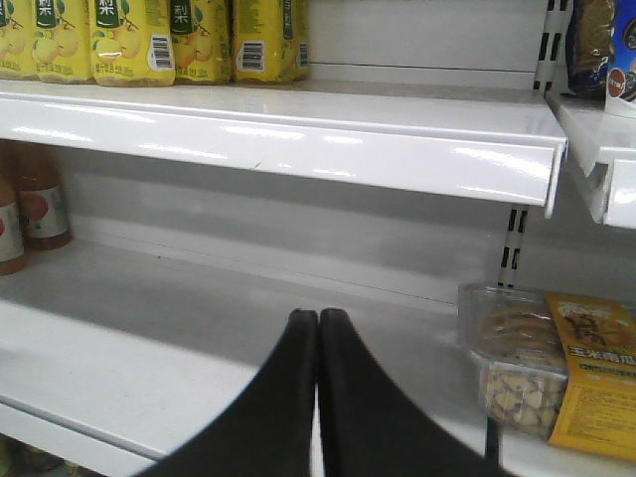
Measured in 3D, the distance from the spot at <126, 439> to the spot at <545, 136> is 424mm.
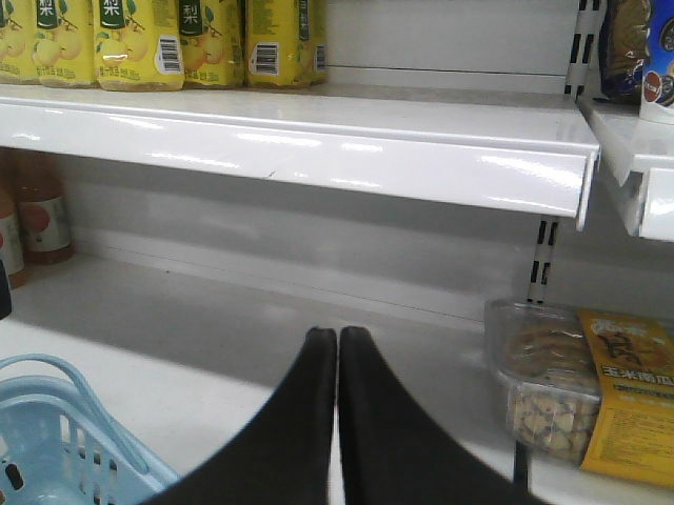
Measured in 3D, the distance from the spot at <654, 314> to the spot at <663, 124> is 332mm.
